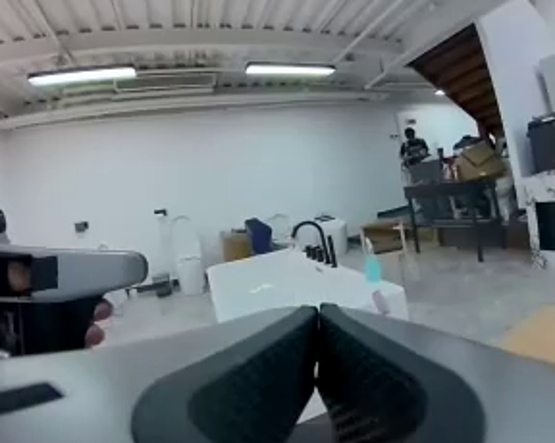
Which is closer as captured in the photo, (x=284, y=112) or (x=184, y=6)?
(x=184, y=6)

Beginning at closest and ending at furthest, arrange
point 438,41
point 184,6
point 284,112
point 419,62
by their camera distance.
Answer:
point 184,6 < point 438,41 < point 419,62 < point 284,112

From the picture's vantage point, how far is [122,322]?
3.041 m

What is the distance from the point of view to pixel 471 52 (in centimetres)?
297.3

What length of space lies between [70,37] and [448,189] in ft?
14.193

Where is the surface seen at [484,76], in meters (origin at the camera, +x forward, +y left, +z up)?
(3.152, -2.939, 1.997)

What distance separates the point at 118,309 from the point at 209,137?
2654 mm

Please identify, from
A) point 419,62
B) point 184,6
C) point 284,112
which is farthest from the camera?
point 284,112

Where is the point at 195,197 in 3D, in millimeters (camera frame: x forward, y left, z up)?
(4290, 1210, 334)

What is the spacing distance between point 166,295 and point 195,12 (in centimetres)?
340.6

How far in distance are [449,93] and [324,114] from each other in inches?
84.37

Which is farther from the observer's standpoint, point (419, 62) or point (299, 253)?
point (419, 62)

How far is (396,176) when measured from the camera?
5097 mm

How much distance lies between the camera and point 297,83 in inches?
175.19

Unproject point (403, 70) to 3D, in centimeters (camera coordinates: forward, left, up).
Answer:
(424.0, -214.8, 257.1)

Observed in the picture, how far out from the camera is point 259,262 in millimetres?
2307

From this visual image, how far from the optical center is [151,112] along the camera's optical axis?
159.87 inches

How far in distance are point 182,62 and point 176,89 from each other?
0.369 m

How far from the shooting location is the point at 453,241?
328.9cm

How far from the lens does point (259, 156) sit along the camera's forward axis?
4.498 metres

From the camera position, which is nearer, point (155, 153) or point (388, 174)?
point (155, 153)

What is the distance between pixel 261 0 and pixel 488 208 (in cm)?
343.6

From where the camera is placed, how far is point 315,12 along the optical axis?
2606mm
